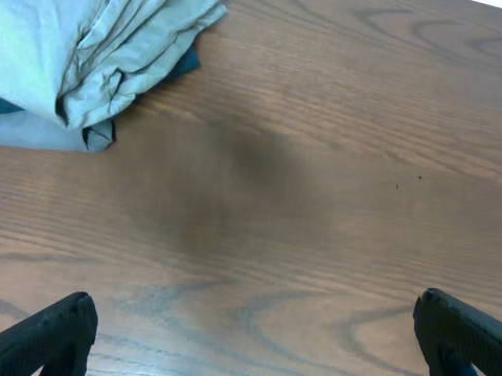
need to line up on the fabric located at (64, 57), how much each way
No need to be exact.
left: 0.17 metres and up: 0.05 metres
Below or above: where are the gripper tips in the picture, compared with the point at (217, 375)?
above
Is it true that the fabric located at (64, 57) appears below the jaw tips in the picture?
no
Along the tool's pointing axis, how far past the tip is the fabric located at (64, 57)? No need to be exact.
about 0.24 metres
